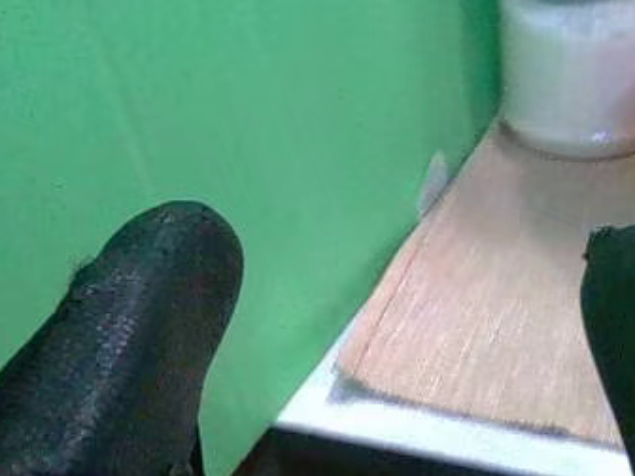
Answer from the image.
Query: Check which of the spot at (305, 150) and the spot at (618, 167) is farther from the camera.
Result: The spot at (618, 167).
Query: depth from camera for the spot at (554, 89)
Give it in cm.
Result: 43.7 cm.
Query: distance from camera to the spot at (492, 6)? Give it in cm.
Result: 47.1 cm.
Query: how about the spot at (586, 136), is it farther than 30 cm from the camera
Result: Yep.
Query: Report the depth value at the spot at (497, 214). Give it in cm.
Result: 41.3 cm.
Query: In this picture, how far from the camera is the spot at (549, 50)? Give it in cm.
Result: 42.6 cm.
Query: Tell me the distance between the spot at (497, 214) and the spot at (618, 167). Give it in cm.
Result: 8.6 cm.
